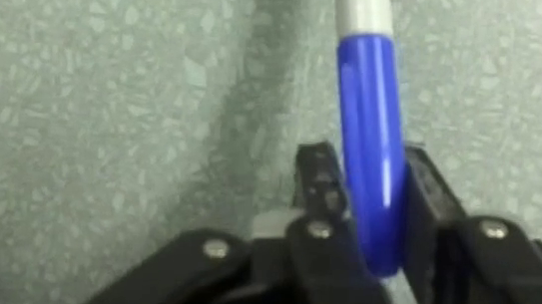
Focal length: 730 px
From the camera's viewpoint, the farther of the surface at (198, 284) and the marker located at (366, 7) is the marker located at (366, 7).
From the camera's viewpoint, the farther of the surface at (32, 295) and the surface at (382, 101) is the surface at (32, 295).
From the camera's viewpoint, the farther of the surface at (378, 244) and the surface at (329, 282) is the surface at (378, 244).
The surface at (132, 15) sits 19.4 cm from the camera.
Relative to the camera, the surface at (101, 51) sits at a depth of 19.6 cm.
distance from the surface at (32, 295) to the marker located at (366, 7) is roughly 12.2 cm
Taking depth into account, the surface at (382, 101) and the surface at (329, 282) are 6.3 cm apart.
